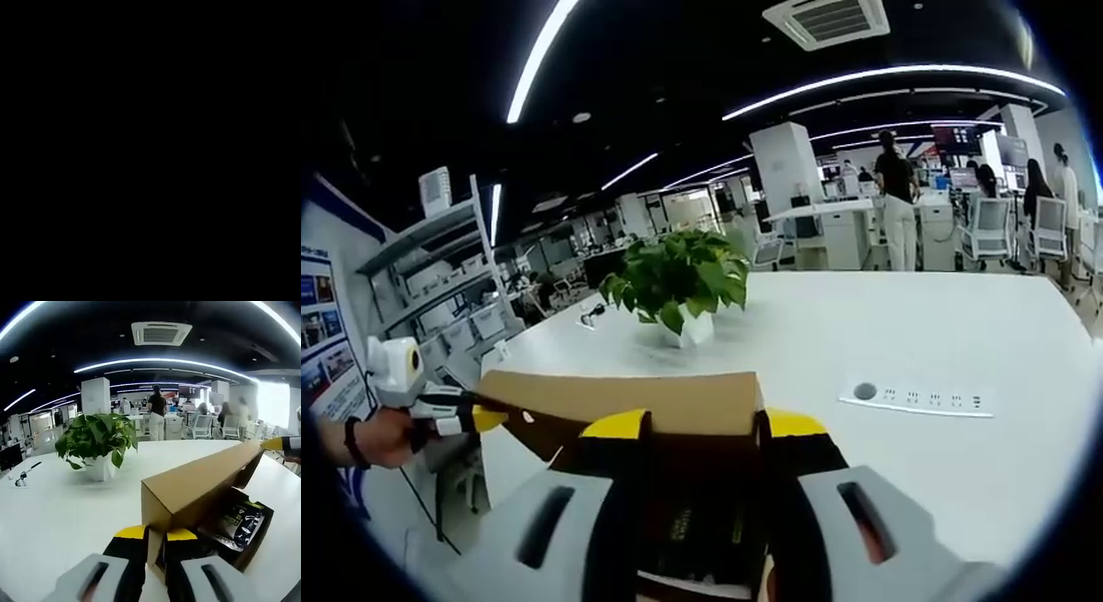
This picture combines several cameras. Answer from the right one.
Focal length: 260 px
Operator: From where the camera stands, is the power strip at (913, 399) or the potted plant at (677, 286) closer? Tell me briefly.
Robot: That would be the power strip.
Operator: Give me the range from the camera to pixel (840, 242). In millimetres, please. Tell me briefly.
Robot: The camera is 2679mm from pixel (840, 242).
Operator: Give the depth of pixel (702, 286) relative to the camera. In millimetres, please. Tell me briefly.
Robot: Maybe 582mm.
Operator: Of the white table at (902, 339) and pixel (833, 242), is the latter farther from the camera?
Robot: Yes
